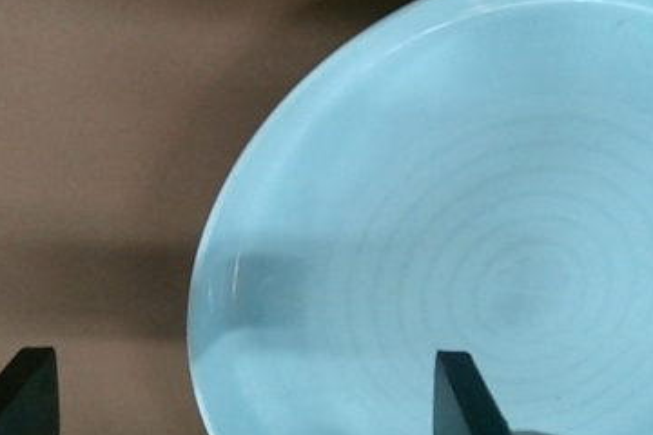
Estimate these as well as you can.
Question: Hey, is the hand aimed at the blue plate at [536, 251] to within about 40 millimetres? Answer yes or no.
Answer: No.

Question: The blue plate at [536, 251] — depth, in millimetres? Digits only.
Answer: 190

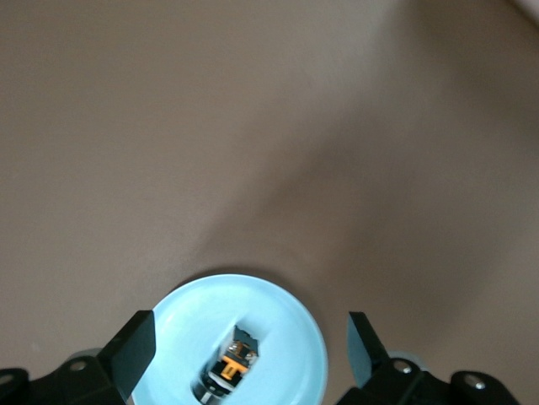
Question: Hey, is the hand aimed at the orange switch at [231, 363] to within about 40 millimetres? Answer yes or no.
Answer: No.

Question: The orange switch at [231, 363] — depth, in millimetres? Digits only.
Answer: 293

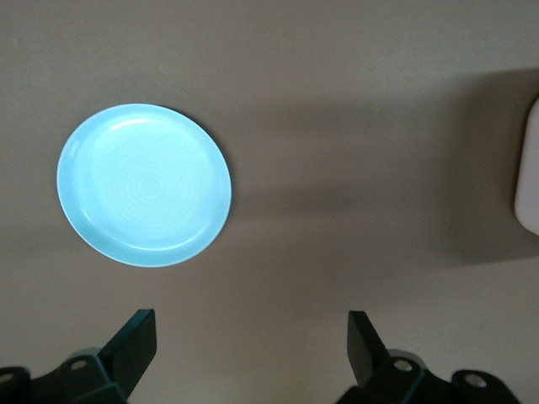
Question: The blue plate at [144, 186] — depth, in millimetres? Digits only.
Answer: 374

